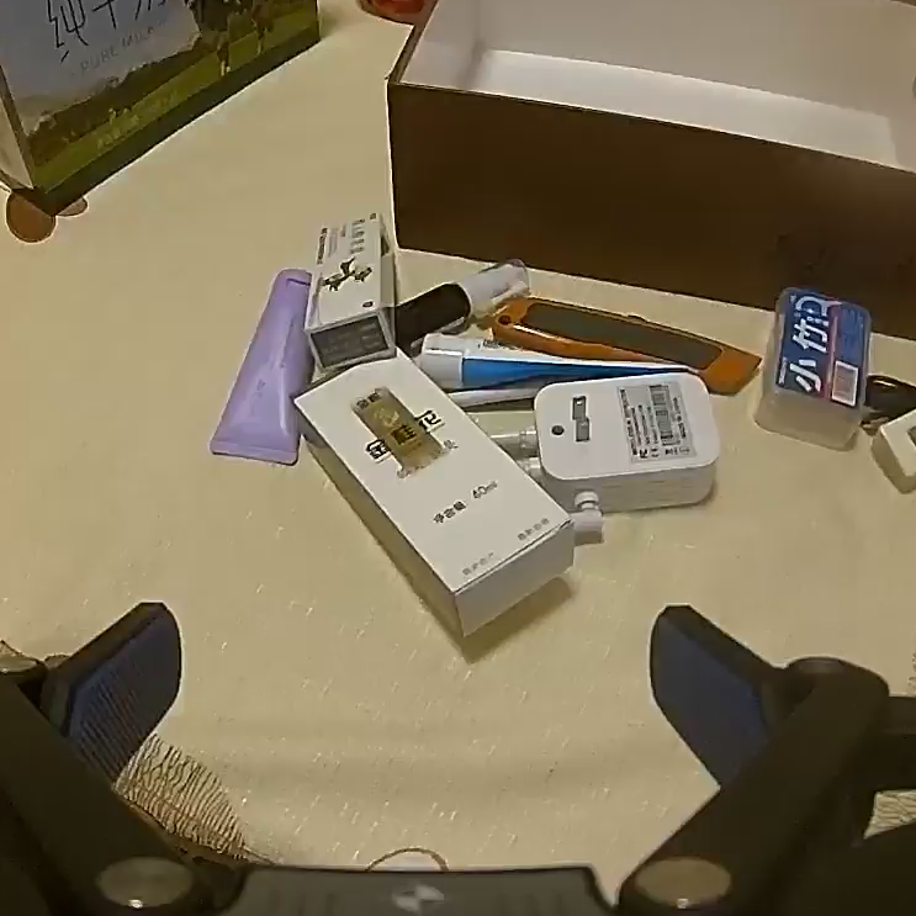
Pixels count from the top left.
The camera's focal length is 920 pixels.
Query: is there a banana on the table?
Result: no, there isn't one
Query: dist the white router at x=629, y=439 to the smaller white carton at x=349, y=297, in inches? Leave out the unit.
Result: 6.1
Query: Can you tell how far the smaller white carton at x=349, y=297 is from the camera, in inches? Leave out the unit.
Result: 18.0
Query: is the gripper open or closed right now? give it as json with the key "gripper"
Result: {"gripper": "open"}
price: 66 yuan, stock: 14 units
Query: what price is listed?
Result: 66 yuan
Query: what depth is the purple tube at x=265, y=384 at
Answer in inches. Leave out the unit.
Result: 19.1
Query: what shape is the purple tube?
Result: it's a tapered shape, narrow at the top and widening to a flat end at the bottom.
